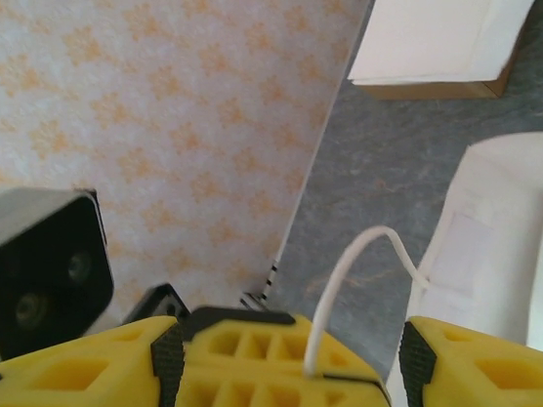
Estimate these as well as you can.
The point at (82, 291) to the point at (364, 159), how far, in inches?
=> 20.7 in
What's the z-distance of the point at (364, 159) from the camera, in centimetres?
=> 59.9 cm
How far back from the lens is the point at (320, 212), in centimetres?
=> 65.6 cm
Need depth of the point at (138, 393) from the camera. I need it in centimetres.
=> 7.2 cm
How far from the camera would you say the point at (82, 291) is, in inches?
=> 5.0 in
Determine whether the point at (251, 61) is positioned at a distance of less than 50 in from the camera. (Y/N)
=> Y
